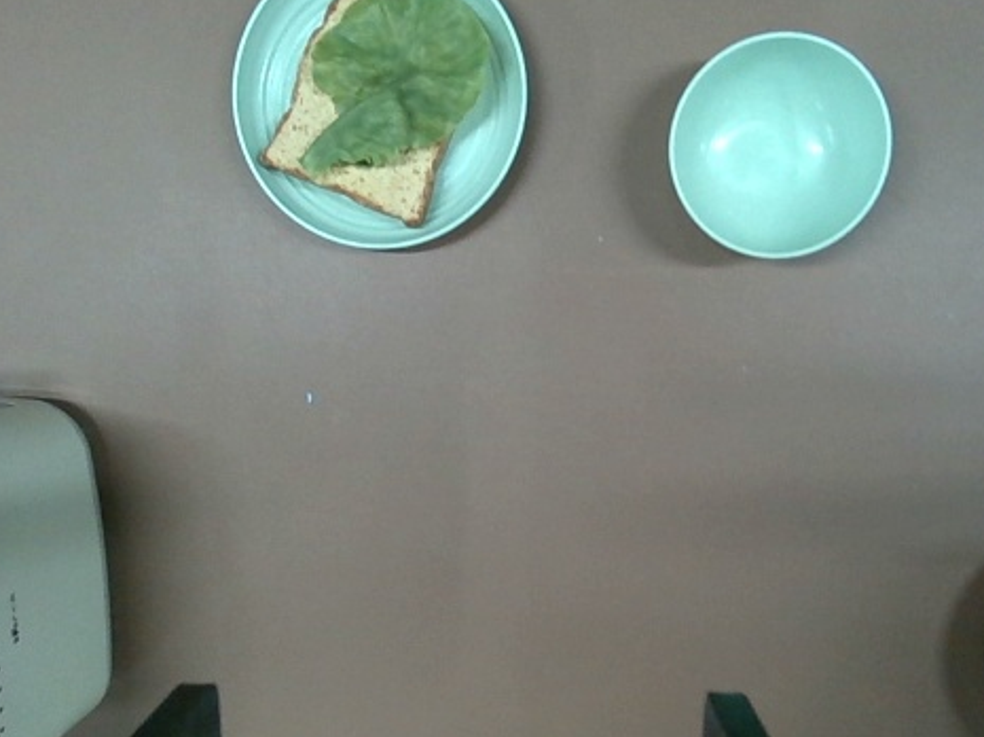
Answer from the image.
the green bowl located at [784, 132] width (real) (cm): 13
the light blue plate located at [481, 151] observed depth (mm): 553
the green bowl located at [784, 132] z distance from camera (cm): 53
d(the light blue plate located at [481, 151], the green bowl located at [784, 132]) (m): 0.20
